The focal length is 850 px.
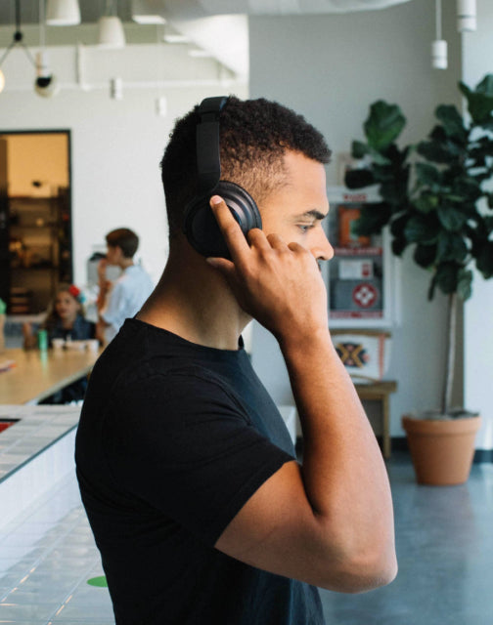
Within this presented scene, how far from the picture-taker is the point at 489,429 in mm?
5828

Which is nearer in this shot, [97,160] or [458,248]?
[458,248]

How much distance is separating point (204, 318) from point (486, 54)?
5227 mm

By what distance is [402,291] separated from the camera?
20.1 feet

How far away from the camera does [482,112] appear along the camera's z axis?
17.0ft

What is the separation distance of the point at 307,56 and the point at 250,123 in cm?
536

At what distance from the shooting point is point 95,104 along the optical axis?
1215cm

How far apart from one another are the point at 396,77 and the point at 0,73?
8.89 ft

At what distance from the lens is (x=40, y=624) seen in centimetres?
153

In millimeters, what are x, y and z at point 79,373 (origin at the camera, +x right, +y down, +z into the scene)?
(-1060, 388, 5391)

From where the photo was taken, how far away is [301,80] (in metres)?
6.07

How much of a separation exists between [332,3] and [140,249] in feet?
25.2

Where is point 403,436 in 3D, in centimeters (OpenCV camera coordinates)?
(116, 91, 624)

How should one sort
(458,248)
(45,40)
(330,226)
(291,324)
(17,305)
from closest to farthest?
(291,324) < (458,248) < (330,226) < (45,40) < (17,305)

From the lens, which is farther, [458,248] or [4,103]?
[4,103]

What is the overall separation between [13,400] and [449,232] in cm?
274

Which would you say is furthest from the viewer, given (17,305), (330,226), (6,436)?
(17,305)

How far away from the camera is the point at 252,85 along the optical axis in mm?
6090

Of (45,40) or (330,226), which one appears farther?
(45,40)

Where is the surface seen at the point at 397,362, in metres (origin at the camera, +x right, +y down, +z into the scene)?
(1.10, 0.37, 6.18)

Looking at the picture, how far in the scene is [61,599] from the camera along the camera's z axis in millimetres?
1631

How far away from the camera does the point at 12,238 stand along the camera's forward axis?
13.1 metres

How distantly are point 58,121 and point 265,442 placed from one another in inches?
474
